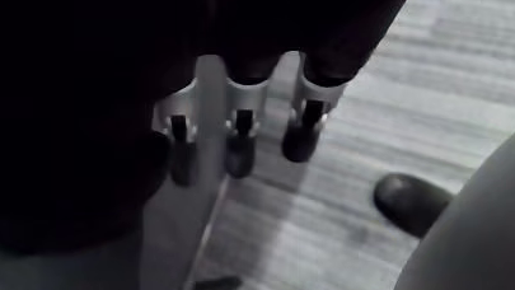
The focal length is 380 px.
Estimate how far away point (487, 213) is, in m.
0.126
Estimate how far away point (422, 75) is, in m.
0.529
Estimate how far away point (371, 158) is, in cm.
55.7
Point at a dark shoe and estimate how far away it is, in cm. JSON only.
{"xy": [410, 201], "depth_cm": 52.0}
